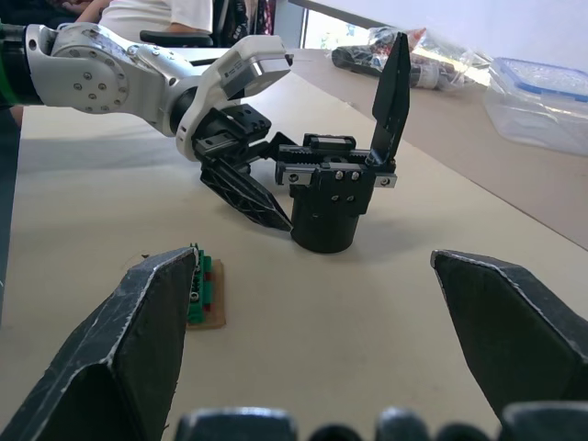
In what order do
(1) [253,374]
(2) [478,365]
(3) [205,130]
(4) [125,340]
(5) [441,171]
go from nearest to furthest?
(4) [125,340]
(2) [478,365]
(1) [253,374]
(3) [205,130]
(5) [441,171]

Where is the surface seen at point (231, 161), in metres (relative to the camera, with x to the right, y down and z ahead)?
(-0.048, -0.044, 0.271)

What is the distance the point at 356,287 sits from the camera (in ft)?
0.73

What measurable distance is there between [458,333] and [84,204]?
258 mm

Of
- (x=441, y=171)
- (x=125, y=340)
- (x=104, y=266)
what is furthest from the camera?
(x=441, y=171)

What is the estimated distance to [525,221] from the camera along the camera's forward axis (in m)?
0.32

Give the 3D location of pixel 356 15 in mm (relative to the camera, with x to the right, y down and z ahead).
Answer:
(186, -624, 1090)

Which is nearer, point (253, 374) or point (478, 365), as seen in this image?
point (478, 365)

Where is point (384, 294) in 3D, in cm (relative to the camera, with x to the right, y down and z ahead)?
(5.4, 4.6, 22.0)

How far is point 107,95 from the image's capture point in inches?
10.94

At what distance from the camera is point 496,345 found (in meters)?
0.07

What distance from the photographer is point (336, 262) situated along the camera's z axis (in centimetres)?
24.0

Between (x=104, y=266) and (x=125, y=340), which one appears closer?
(x=125, y=340)

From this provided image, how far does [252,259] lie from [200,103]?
120 millimetres

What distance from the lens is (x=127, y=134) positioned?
358mm

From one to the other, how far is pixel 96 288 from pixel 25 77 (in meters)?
0.17

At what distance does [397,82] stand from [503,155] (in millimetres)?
324

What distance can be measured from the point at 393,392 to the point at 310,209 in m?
0.11

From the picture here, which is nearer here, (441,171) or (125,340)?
(125,340)

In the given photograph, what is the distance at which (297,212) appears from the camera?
24.1cm

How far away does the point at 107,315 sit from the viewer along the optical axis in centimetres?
6.4

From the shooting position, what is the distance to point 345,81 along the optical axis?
0.63 metres

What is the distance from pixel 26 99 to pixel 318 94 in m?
0.38
